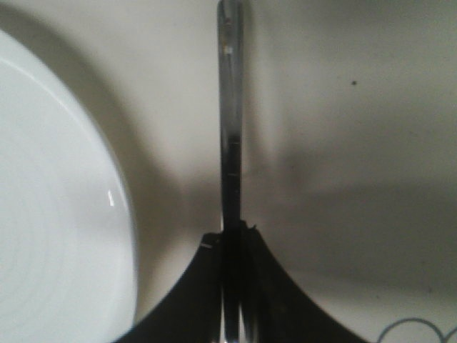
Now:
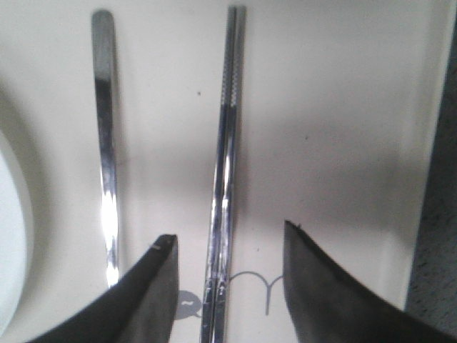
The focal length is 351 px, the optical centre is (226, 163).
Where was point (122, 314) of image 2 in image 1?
on the gripper
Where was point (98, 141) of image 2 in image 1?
[220, 145]
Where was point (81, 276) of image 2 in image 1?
hidden
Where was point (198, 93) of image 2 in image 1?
[354, 82]
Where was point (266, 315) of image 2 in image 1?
out of view
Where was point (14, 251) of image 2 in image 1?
[114, 282]
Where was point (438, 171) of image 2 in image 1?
out of view
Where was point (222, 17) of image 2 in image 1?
out of view
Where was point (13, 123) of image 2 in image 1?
[117, 125]
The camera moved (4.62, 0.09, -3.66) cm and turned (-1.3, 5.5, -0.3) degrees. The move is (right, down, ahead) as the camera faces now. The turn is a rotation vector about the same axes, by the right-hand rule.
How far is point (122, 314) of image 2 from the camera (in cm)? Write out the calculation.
Match in image 1: it moves with the camera, so can't triangulate
Estimated depth ≈ 7.1 cm
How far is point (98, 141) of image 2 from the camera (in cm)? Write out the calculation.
Match in image 1: (220, 145)
Lens distortion: small
With the camera's turn undone = (220, 145) rotated by (1.3, -5.5, 0.3) degrees = (186, 137)
Disparity in x = 186 − 98 = 88 px
Pixels from centre = 186 − 226 = -40 px
Depth = (focal length × move right − pixels from centre × move ahead) / disparity = (351 × 4.62 − (-40) × (-3.66)) / 88 = (1621.62 − 146.4) / 88 = 1475.22 / 88 = 16.8 cm
